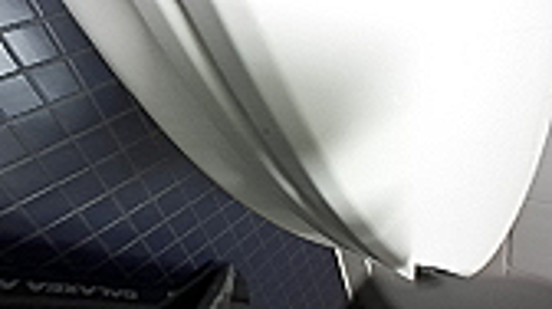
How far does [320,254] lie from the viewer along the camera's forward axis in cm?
91.5

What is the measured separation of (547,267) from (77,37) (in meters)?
0.82

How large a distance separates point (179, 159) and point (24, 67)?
0.866 ft

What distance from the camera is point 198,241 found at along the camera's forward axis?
0.63m

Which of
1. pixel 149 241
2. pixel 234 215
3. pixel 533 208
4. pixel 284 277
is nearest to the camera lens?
pixel 533 208

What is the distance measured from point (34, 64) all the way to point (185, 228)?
371mm

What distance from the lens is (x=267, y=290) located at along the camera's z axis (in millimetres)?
796

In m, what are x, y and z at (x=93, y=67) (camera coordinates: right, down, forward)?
(-0.276, -0.148, 0.454)

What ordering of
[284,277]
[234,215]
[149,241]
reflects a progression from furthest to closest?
[284,277] → [234,215] → [149,241]

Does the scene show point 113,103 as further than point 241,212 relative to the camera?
No

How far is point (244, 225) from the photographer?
70.4 cm

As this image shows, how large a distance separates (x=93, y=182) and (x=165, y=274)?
9.34 inches

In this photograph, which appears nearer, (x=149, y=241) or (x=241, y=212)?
(x=149, y=241)

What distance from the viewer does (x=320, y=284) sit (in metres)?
0.94

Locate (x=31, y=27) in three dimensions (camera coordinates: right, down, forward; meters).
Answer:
(-0.325, -0.183, 0.395)

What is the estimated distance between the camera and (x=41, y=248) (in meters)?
0.46

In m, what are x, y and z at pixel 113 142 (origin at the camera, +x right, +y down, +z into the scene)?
(-0.266, -0.034, 0.493)

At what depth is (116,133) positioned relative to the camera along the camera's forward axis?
494 mm

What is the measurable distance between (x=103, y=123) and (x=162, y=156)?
0.371 feet

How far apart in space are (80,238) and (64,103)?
0.22 metres

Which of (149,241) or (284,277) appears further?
(284,277)

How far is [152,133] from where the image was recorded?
53.2 cm

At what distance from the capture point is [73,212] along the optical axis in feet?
1.56
